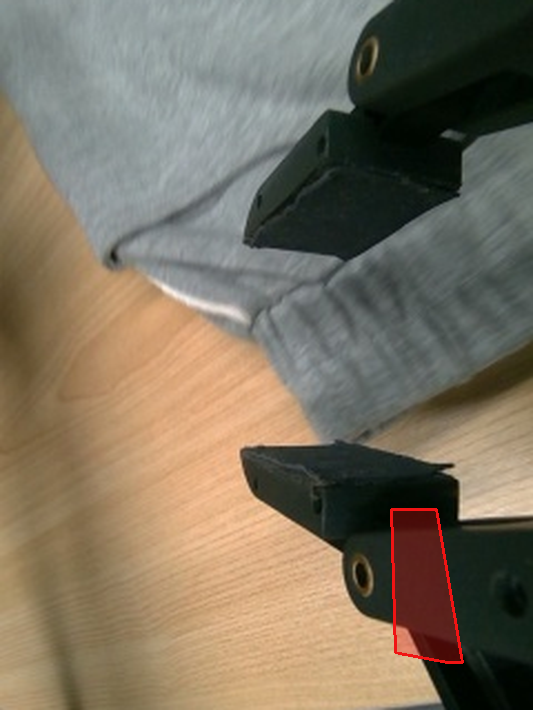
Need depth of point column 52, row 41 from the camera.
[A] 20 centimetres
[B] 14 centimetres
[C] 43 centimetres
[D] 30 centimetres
[A]
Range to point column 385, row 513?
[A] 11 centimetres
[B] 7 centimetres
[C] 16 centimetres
[B]
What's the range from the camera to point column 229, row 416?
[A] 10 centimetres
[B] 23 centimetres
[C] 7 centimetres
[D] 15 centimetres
[D]
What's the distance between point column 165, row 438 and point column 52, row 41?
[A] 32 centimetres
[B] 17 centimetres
[B]
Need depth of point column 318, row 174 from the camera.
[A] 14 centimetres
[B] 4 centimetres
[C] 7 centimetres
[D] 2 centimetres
[C]
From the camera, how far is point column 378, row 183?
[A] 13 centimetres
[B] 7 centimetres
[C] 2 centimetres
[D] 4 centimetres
[B]
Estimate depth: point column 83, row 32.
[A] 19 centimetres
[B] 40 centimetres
[A]
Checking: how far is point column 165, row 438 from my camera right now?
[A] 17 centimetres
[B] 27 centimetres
[A]
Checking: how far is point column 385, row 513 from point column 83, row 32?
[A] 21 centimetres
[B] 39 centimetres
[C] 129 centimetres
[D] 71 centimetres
[A]
